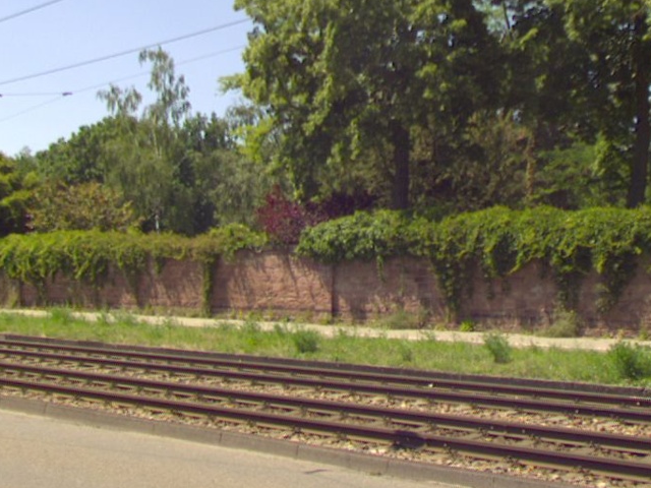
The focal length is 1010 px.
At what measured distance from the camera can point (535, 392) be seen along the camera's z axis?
12.0 metres

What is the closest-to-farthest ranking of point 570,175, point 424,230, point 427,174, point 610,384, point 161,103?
point 610,384, point 424,230, point 427,174, point 161,103, point 570,175

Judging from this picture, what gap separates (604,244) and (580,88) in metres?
9.87

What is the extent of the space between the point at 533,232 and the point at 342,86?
6.73m

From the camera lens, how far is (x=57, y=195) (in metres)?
39.5

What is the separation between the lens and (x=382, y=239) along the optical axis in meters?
26.1

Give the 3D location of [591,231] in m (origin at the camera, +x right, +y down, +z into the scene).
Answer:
(5.81, -0.27, 22.46)

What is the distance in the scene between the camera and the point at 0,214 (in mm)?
39429

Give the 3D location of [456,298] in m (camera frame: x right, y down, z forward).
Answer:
(3.14, 1.28, 24.72)

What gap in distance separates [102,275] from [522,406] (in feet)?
79.7

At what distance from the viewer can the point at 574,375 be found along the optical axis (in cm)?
1416

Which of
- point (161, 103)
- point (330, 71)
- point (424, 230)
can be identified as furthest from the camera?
point (161, 103)

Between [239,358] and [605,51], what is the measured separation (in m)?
17.2

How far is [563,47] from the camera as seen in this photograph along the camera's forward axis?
2949cm

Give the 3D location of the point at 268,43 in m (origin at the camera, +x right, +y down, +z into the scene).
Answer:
(-1.64, -5.56, 28.81)

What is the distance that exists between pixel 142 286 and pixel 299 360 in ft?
55.2

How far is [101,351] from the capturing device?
1788 centimetres

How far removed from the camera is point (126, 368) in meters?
16.1

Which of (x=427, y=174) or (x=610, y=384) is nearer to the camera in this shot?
(x=610, y=384)

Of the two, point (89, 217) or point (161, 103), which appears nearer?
point (89, 217)

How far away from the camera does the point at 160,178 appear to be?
53343mm

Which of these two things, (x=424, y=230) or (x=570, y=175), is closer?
(x=424, y=230)

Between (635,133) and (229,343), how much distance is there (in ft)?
65.0
